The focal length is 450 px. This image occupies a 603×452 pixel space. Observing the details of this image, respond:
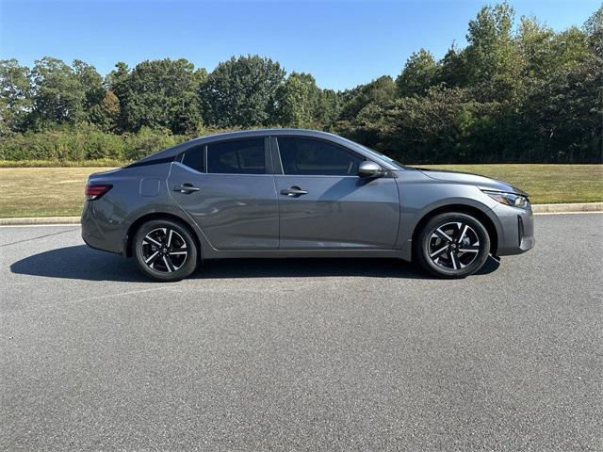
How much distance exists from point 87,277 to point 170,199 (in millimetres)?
1523

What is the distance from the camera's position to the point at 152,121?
74.4 meters

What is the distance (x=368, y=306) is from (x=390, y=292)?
0.46m

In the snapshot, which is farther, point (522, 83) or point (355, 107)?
point (355, 107)

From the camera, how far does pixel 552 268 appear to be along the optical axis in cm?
530

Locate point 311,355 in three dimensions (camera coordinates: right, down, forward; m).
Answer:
(0.07, 0.94, 3.29)

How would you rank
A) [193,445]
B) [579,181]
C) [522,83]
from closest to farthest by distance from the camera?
1. [193,445]
2. [579,181]
3. [522,83]

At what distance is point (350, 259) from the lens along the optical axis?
5.89 meters

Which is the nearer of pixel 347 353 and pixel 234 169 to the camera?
pixel 347 353

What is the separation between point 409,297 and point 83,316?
3.08 metres

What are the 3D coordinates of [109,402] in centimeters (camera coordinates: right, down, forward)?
(-117, 108, 276)

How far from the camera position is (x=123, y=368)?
317cm

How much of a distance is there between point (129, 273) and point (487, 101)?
127 feet

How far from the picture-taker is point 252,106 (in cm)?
7850

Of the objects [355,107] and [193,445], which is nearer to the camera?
[193,445]

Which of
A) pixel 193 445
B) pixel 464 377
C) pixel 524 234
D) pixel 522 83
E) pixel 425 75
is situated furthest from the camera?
pixel 425 75

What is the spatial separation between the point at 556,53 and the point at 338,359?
45022 millimetres

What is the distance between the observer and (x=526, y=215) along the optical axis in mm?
4984

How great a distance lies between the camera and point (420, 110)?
127ft

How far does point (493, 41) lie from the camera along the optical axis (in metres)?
44.2

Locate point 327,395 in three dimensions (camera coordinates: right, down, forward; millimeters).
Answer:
(159, 1035, 2770)

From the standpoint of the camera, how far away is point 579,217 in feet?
27.7

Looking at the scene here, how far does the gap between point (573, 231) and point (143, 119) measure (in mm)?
75634
